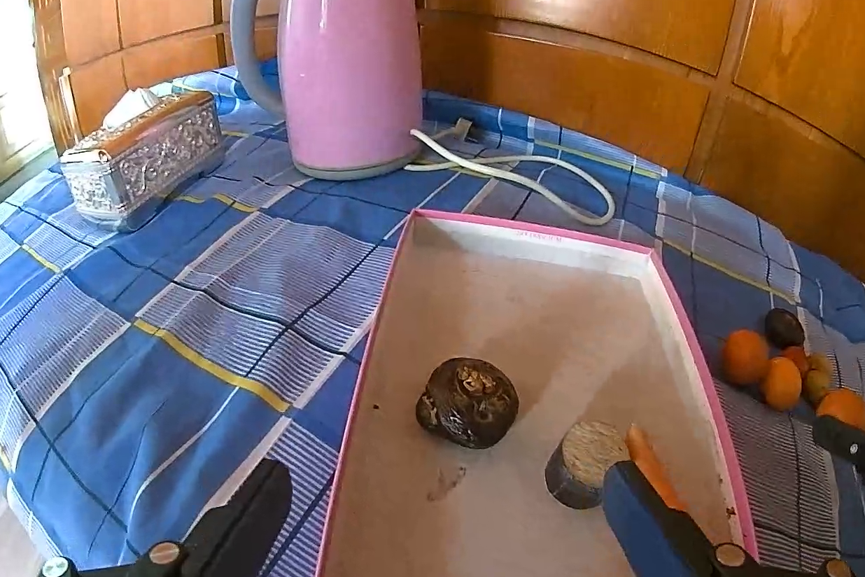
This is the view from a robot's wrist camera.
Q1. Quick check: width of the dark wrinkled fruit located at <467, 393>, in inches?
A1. 1.8 in

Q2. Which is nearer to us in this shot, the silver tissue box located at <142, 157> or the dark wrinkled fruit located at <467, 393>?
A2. The dark wrinkled fruit

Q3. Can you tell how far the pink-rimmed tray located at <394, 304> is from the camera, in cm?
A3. 25.1 cm

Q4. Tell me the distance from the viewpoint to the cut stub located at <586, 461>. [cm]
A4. 17.7 cm

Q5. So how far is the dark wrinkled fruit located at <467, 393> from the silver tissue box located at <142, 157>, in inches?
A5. 15.5 in

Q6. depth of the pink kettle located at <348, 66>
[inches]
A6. 12.7 in

